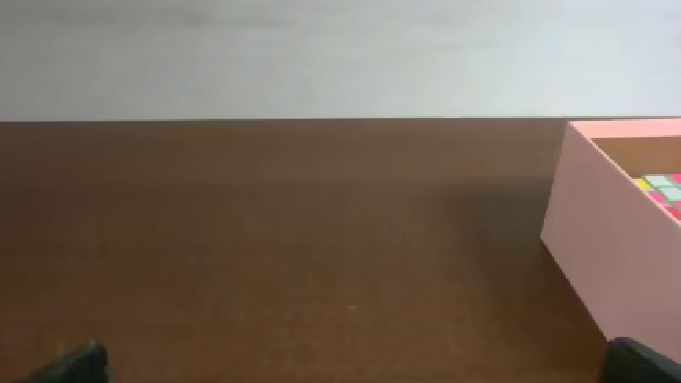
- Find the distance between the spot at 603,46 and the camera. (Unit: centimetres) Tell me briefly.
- The camera is separated from the spot at 603,46 by 58.5cm.
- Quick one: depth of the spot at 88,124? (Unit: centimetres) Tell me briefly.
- The camera is separated from the spot at 88,124 by 62.2cm.
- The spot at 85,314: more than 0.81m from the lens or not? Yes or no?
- no
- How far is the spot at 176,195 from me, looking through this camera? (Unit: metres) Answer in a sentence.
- The range from the camera to the spot at 176,195 is 0.479m.
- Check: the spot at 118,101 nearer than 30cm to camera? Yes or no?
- no
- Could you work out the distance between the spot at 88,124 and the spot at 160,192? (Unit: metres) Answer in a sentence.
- In the real scene, the spot at 88,124 and the spot at 160,192 are separated by 0.210m, point to point.
